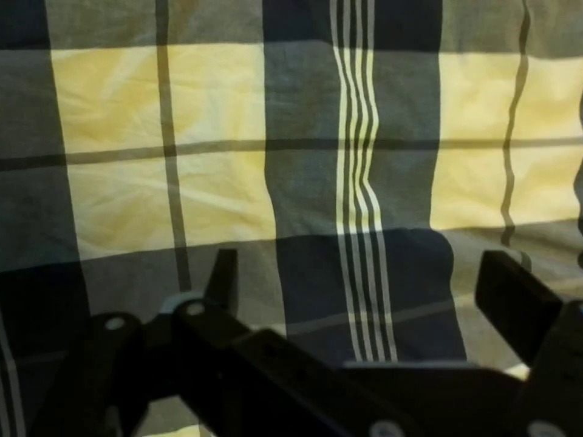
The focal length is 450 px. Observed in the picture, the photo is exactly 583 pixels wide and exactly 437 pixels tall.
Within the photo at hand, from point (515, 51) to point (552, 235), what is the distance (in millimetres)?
177

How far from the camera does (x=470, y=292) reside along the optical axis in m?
0.431

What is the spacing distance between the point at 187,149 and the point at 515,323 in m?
0.268

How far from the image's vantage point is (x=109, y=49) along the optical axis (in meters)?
0.319

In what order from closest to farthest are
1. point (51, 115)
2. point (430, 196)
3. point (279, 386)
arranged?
1. point (279, 386)
2. point (51, 115)
3. point (430, 196)

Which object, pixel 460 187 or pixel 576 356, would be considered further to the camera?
pixel 460 187

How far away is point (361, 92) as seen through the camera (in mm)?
369

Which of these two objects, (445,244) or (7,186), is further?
(445,244)

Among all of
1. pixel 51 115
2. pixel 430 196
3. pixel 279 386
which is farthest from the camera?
pixel 430 196

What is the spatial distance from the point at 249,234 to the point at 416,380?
0.925 feet

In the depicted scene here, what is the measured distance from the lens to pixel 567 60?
41.3 centimetres

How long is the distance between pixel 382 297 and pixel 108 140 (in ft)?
0.877

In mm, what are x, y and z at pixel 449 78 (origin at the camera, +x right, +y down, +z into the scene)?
(135, -120, 387)

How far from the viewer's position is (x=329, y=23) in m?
0.354

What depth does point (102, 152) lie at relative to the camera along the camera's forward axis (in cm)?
33.0

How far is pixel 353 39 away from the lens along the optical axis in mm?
360

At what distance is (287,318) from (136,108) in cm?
21.2

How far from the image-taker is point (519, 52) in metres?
0.399

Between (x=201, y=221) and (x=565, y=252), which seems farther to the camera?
(x=565, y=252)

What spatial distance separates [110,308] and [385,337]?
244 mm

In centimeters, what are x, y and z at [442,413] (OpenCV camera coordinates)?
(2.8, 3.7, 8.5)

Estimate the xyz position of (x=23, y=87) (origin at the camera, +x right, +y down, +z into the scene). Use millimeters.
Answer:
(-191, -93, 309)

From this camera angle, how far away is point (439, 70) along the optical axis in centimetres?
38.4
